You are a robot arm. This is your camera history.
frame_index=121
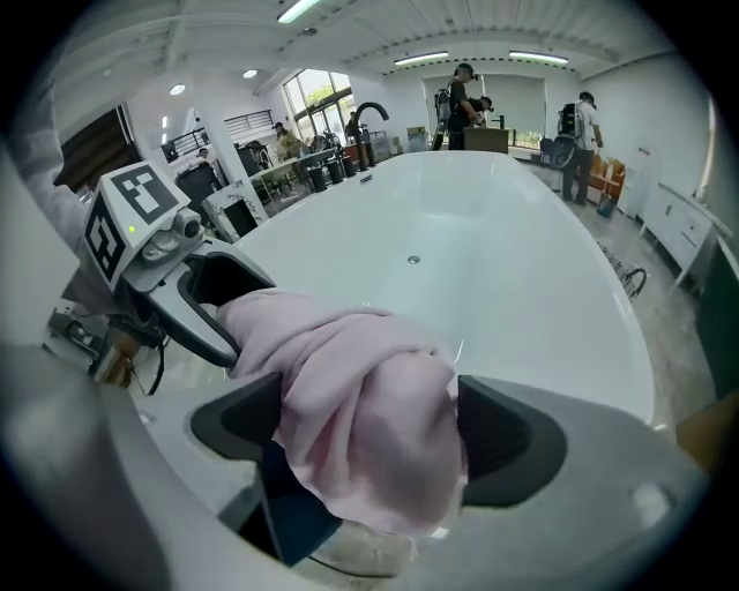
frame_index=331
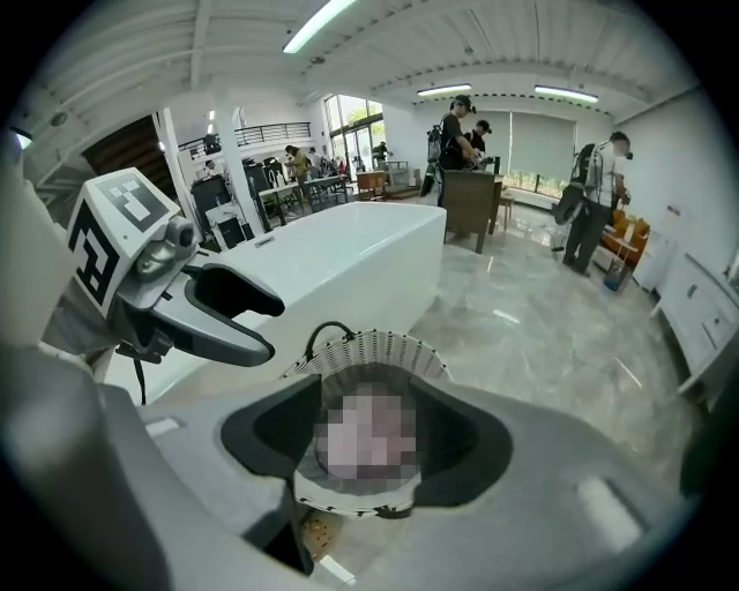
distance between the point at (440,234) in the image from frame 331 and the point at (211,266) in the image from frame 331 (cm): 88.8
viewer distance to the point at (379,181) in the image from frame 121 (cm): 78.9
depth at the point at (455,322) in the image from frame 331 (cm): 93.2
